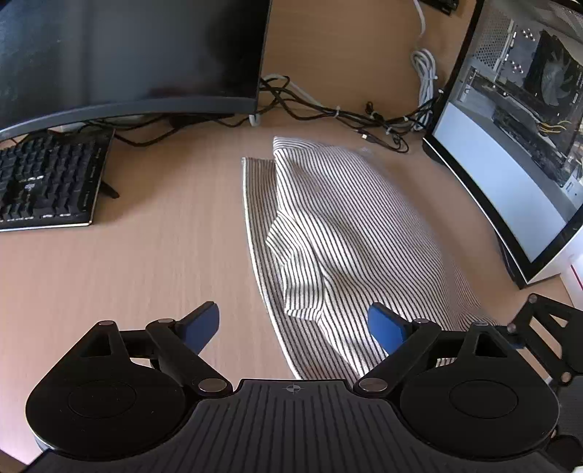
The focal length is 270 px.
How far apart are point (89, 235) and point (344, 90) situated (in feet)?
1.598

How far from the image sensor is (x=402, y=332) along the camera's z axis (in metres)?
0.099

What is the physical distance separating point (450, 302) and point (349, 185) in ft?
0.494

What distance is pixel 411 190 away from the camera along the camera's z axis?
1.254 feet

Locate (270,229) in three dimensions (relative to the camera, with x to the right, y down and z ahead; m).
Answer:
(-0.023, -0.012, 0.250)

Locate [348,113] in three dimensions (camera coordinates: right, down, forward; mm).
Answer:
(105, -251, 484)

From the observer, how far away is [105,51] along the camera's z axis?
18.5 cm

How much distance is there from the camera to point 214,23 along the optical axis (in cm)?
19.5

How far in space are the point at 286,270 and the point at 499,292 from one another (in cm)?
27.8

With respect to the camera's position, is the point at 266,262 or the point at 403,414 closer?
the point at 403,414

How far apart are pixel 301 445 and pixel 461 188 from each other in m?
0.505

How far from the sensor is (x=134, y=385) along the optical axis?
2.15 inches

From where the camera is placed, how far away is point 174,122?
1.273 feet

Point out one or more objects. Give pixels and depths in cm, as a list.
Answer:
- monitor (128, 55): 19.7 cm
- black-and-white striped cloth garment (350, 233): 23.7 cm
- open computer case (510, 127): 38.7 cm
- wooden bench (146, 255): 23.3 cm

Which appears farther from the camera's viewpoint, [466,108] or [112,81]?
[466,108]

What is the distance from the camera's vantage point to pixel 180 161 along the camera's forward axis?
0.334 m

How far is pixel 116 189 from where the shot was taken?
0.928 ft

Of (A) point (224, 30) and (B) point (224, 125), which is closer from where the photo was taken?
(A) point (224, 30)
